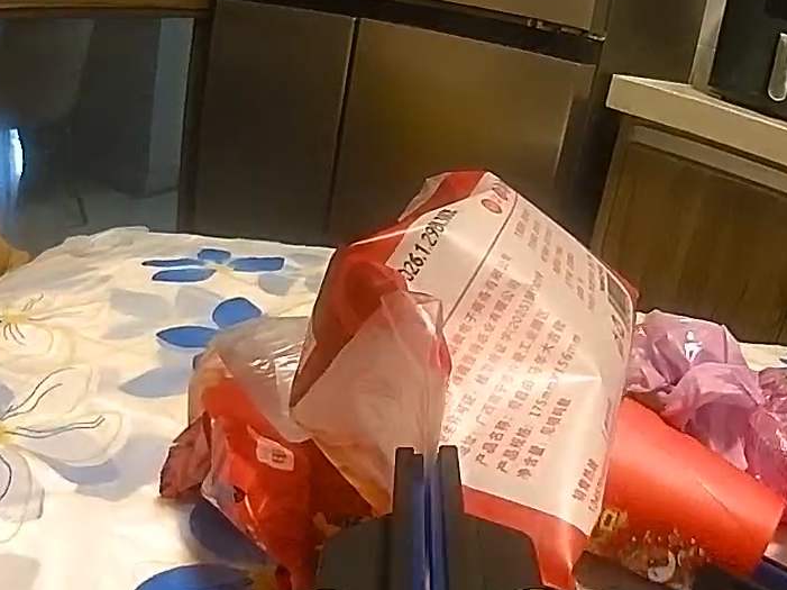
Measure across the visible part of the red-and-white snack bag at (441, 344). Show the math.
Actual size ≈ 7.0 cm
Edge pixels: (321, 292), (613, 420)
Size in the image = √((613 − 321)² + (420 − 292)²) = 319 px
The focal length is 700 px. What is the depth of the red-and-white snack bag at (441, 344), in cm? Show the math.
Distance = focal length × actual size ÷ size in the image = 700 × 7.0 ÷ 319 = 15.4 cm
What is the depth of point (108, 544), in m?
0.212
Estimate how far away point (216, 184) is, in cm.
124.9
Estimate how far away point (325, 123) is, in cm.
106.4
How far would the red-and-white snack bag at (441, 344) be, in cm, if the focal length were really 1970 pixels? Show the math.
Distance = focal length × actual size ÷ size in the image = 1970 × 7.0 ÷ 319 = 43.2 cm
